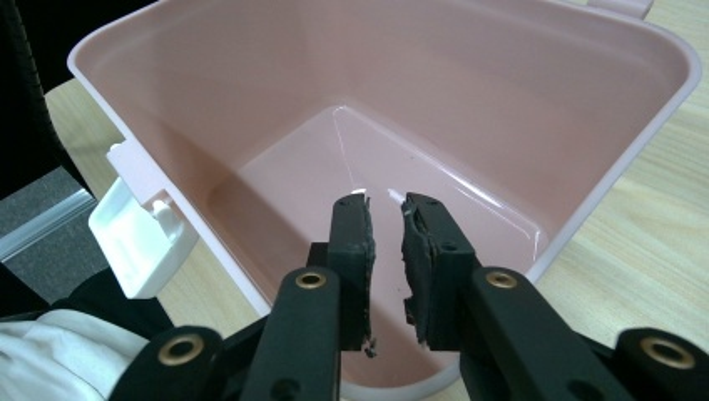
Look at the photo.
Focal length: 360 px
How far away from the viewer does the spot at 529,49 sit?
About 160 millimetres

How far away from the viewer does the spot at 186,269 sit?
About 240 millimetres

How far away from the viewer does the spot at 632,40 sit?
About 128 millimetres

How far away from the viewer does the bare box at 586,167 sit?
About 174 millimetres

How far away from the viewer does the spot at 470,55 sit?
About 188 millimetres

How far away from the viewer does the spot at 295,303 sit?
About 61 millimetres

